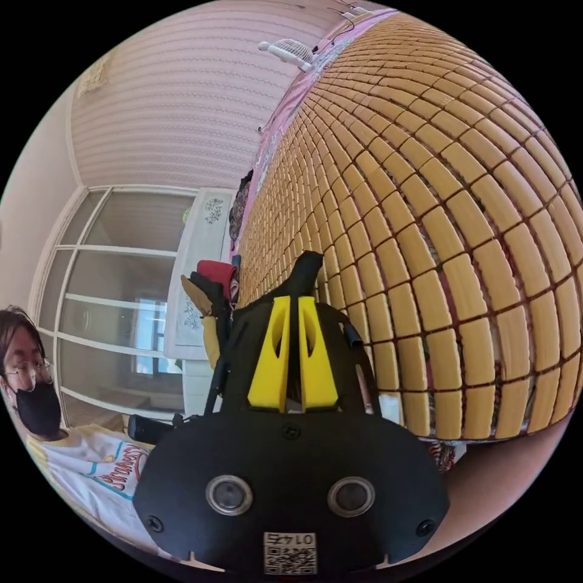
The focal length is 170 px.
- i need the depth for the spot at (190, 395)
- 117.9 cm
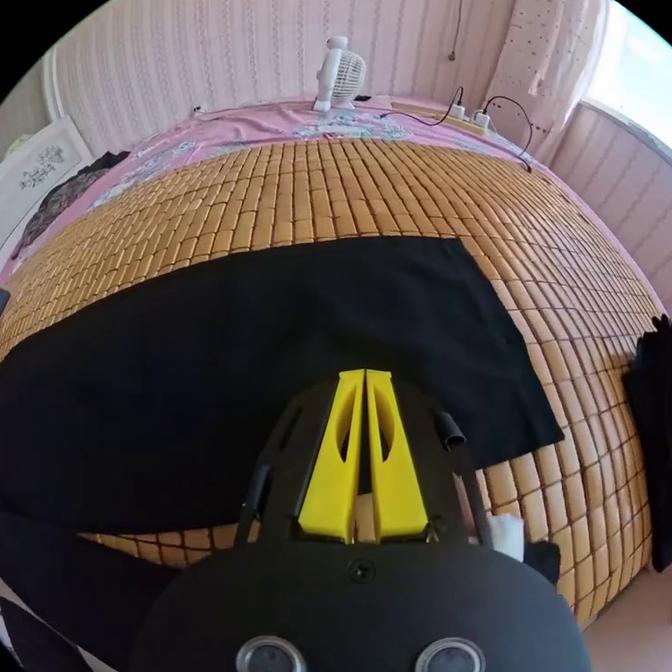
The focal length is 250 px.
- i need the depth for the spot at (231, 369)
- 18.1 cm
